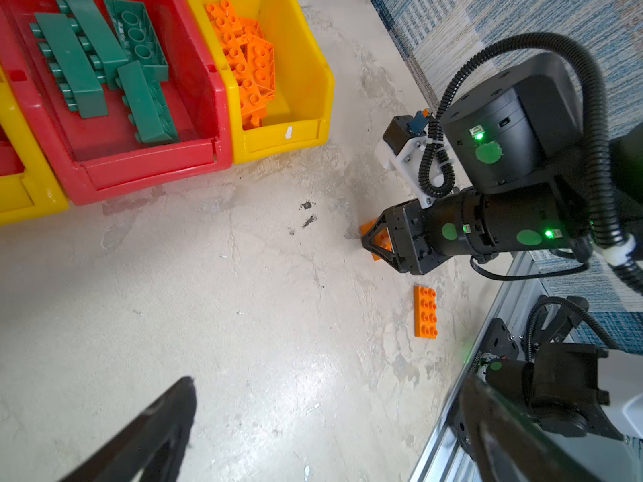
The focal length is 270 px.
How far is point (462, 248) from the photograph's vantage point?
242mm

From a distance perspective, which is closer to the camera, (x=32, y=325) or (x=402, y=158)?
(x=32, y=325)

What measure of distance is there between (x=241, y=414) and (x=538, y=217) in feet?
0.915

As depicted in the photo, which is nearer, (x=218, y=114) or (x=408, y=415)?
(x=218, y=114)

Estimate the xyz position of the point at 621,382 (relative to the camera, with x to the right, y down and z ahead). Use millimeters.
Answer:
(305, 134, 271)

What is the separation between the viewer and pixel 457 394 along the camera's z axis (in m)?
0.380

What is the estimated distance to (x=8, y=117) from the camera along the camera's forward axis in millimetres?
152

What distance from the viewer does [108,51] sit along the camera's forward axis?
0.720 feet

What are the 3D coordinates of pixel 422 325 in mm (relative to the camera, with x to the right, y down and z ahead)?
(136, 105, 364)

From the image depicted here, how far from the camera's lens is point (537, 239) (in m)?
0.189

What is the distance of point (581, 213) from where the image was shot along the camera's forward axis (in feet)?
0.582

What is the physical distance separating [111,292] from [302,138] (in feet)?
0.717

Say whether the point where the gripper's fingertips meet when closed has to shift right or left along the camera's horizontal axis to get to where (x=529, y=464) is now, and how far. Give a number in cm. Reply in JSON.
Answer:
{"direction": "right", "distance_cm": 5.1}

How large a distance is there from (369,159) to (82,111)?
12.49 inches

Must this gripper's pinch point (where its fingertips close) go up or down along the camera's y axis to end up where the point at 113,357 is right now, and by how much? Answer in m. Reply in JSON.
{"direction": "down", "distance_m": 0.035}

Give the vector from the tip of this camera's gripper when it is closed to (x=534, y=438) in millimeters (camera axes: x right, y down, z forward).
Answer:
(52, -2, -28)

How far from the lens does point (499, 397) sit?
81 millimetres

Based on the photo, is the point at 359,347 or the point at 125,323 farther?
the point at 359,347

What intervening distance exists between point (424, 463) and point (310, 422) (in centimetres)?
16.6

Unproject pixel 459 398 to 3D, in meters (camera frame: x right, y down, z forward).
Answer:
(0.191, 0.202, 0.373)

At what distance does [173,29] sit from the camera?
0.744 feet

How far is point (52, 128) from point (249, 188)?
0.506 ft

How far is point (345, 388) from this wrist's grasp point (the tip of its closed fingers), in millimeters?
227

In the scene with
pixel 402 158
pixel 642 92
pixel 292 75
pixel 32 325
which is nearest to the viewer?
pixel 32 325

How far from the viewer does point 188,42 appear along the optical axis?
21.6 cm

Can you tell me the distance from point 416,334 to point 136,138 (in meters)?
0.369

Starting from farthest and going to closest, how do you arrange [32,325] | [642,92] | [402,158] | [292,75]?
[642,92] > [292,75] > [402,158] > [32,325]
